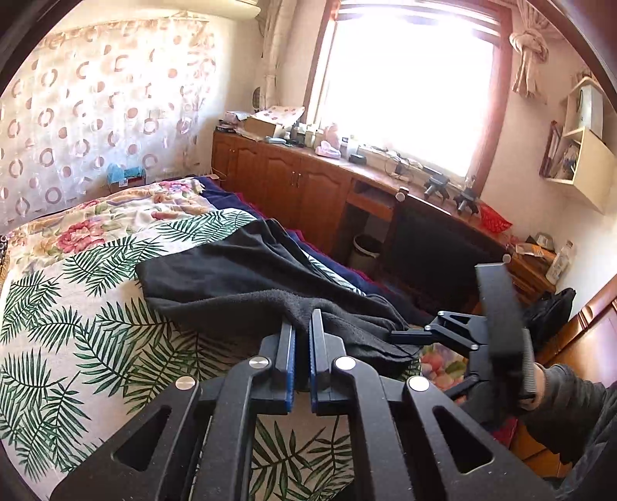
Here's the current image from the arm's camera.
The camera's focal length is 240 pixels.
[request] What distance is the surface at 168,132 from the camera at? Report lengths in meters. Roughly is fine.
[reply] Roughly 1.51 meters.
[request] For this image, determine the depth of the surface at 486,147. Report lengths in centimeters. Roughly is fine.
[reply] Roughly 94 centimeters.
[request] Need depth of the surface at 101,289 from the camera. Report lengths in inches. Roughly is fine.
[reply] Roughly 10 inches.
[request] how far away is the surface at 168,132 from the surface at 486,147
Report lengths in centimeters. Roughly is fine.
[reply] Roughly 224 centimeters.
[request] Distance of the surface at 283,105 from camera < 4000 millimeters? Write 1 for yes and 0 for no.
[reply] 1
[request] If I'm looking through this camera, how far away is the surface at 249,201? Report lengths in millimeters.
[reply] Roughly 1825 millimeters.
